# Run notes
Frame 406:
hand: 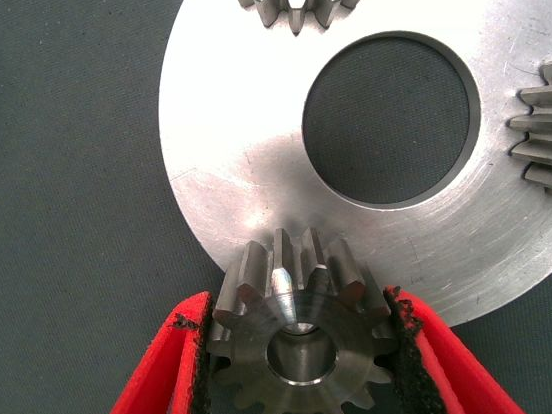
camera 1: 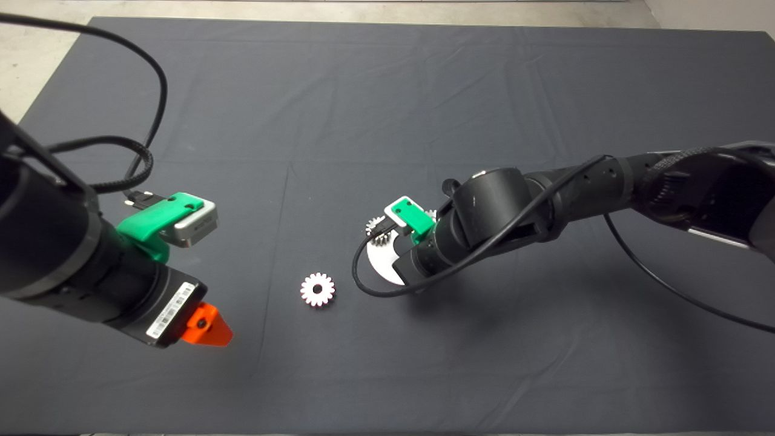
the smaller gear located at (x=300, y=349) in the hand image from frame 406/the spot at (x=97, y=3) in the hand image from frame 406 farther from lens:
the spot at (x=97, y=3) in the hand image from frame 406
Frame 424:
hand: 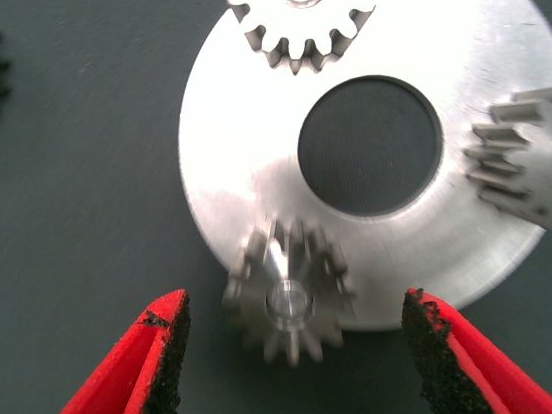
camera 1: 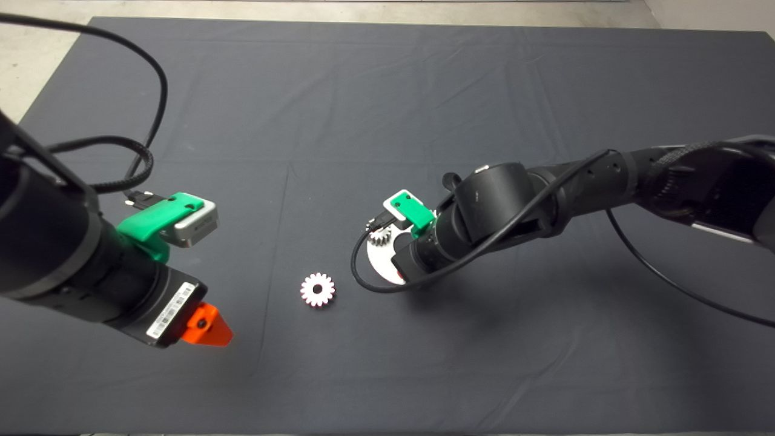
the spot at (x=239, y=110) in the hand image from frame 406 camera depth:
11.4 centimeters
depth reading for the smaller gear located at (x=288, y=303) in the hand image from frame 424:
11.6 centimeters
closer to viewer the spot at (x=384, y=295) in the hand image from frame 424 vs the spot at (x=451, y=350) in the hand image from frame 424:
the spot at (x=451, y=350) in the hand image from frame 424
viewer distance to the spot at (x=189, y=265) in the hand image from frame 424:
15.5 centimeters
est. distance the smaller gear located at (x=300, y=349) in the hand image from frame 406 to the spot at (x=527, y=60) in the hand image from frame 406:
9.9 centimeters
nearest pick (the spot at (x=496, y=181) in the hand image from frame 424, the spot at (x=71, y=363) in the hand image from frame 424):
the spot at (x=496, y=181) in the hand image from frame 424
